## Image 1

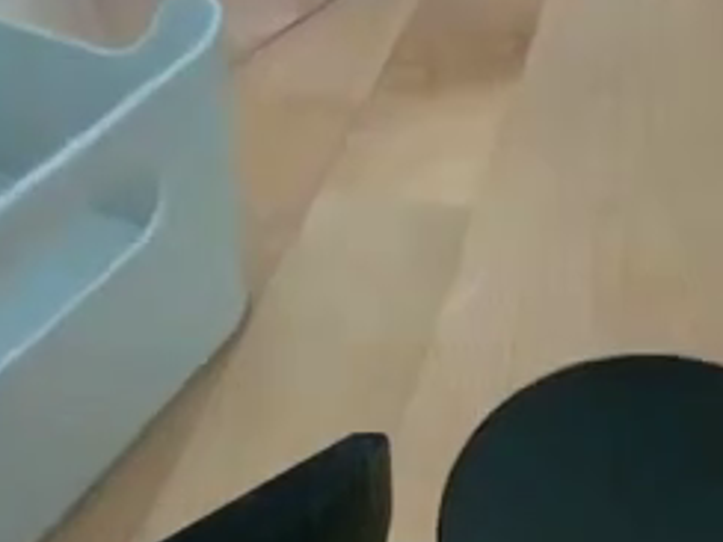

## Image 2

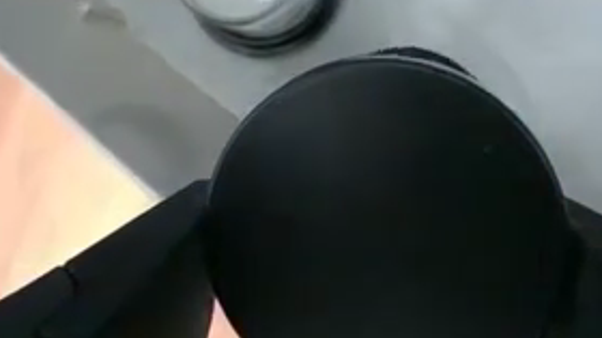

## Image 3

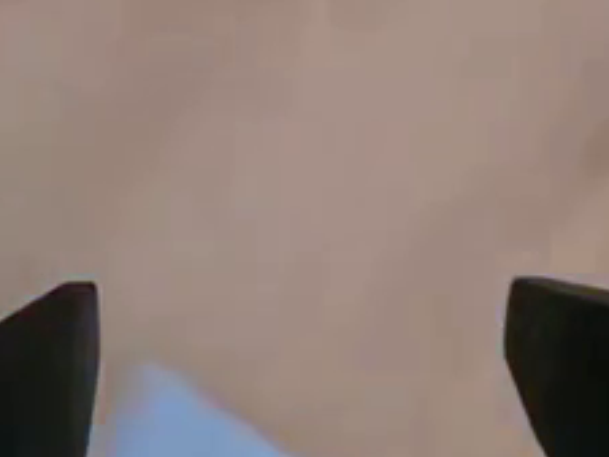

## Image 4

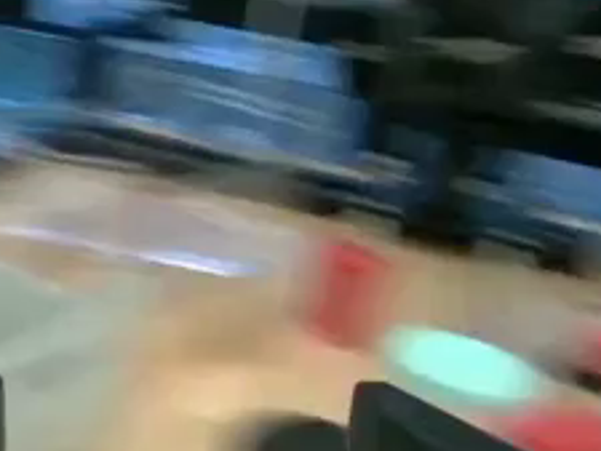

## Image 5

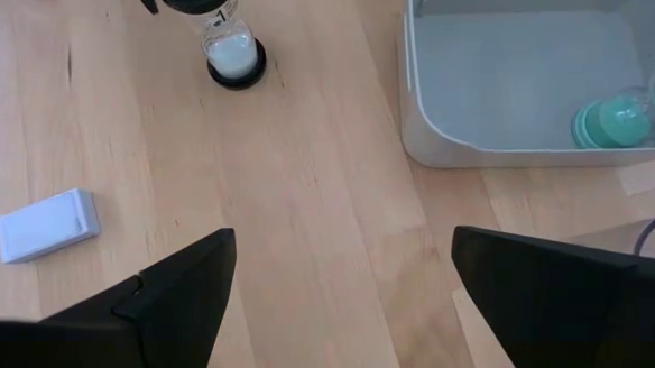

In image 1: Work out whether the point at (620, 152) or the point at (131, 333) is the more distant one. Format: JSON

{"answer": "point at (620, 152)"}

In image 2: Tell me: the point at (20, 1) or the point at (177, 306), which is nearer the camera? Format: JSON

{"answer": "point at (177, 306)"}

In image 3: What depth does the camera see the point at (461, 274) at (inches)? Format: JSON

{"answer_in": 8.6}

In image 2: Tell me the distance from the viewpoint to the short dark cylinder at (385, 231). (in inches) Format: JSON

{"answer_in": 3.5}

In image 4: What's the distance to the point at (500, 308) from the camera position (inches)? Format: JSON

{"answer_in": 25.5}

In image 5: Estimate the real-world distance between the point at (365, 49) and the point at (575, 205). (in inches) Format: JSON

{"answer_in": 7.5}

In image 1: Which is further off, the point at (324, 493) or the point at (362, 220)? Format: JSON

{"answer": "point at (362, 220)"}

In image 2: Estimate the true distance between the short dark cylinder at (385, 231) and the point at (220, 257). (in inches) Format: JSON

{"answer_in": 0.9}

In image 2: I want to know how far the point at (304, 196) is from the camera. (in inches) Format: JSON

{"answer_in": 3.6}

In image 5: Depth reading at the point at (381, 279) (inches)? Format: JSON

{"answer_in": 10.0}

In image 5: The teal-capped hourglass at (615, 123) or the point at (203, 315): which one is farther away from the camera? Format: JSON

{"answer": "teal-capped hourglass at (615, 123)"}

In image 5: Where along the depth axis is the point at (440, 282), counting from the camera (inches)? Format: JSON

{"answer_in": 10.0}

